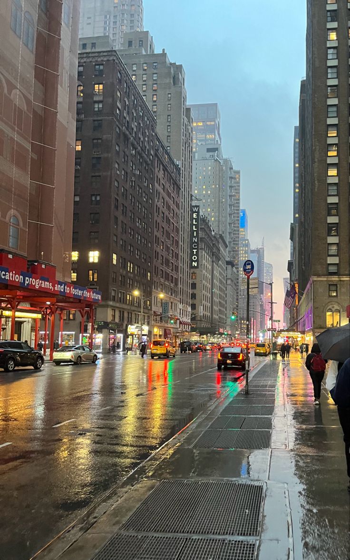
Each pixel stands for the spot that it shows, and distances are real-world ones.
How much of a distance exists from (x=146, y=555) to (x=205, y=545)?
572mm

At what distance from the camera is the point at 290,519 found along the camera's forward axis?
4.96m

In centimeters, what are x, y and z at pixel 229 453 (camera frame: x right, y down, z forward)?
(92, 292, 799)

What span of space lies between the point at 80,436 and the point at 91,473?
2.63 m

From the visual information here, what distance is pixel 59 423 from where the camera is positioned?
1090 cm

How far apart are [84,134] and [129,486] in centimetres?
7492

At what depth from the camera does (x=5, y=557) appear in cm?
438

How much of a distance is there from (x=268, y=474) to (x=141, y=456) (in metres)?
2.35

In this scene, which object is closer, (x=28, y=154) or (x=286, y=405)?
(x=286, y=405)

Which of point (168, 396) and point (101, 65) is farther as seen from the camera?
point (101, 65)

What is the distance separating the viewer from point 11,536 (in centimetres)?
479

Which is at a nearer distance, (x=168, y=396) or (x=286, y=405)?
(x=286, y=405)

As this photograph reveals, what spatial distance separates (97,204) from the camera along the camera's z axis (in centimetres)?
7269

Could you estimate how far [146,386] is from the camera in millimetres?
19422

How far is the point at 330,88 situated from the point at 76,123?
40.5 metres

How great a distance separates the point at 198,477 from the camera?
664cm

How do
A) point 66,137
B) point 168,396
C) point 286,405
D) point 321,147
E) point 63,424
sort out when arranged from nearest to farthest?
1. point 63,424
2. point 286,405
3. point 168,396
4. point 66,137
5. point 321,147

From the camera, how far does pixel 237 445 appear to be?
8586 millimetres

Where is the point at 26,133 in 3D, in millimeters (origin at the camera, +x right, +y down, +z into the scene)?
(-13834, -13679, 44438)

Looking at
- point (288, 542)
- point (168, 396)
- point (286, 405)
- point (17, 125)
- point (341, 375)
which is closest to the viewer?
point (288, 542)

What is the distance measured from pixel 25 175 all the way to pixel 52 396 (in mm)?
32712

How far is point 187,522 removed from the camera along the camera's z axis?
5047 mm

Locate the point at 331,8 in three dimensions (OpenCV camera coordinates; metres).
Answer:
(24.99, -43.38, 75.88)
